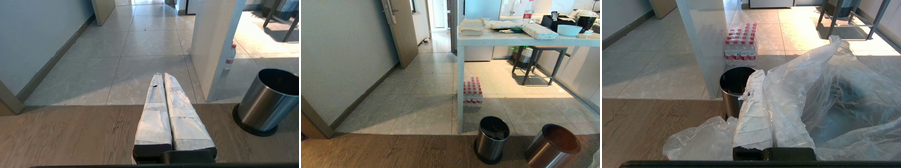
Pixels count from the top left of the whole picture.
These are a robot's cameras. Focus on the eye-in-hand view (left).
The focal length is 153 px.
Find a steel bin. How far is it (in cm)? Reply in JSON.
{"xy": [266, 102], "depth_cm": 70.0}
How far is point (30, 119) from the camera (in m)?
0.958
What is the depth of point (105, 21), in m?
2.244
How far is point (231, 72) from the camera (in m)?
1.231
